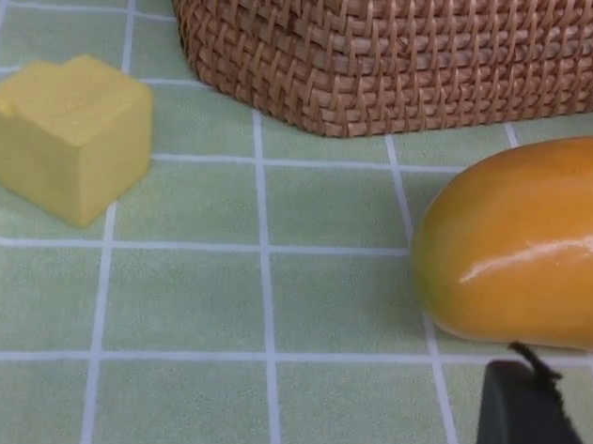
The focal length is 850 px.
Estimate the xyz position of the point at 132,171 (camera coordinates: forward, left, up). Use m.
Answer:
(0.263, 0.051, 0.016)

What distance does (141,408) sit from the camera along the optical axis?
216mm

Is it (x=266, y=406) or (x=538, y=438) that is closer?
(x=538, y=438)

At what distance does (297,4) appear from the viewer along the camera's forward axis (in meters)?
0.264

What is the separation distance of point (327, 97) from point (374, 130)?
0.082 ft

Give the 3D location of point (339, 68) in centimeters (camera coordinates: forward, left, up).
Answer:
(27.6, -1.4, 5.0)

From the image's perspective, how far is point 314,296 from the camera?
249 millimetres

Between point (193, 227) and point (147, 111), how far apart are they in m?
0.038

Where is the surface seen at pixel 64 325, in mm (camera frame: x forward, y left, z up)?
(230, 63, -28)

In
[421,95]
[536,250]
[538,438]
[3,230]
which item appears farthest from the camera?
[421,95]

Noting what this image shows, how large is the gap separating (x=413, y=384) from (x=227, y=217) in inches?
3.06

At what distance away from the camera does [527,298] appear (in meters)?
0.214

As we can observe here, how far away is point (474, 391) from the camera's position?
0.769 ft

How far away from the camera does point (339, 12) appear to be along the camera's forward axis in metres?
0.262

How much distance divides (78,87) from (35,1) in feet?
0.346

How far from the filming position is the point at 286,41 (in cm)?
27.6

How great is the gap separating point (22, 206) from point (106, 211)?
0.025 m

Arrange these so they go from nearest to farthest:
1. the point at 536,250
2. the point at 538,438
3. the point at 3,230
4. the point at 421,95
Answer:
the point at 538,438 < the point at 536,250 < the point at 3,230 < the point at 421,95

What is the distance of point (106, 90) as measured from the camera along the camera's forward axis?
24.7cm

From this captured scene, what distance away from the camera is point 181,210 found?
0.870ft

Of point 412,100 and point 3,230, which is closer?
point 3,230

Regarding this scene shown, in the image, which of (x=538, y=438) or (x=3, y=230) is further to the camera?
(x=3, y=230)
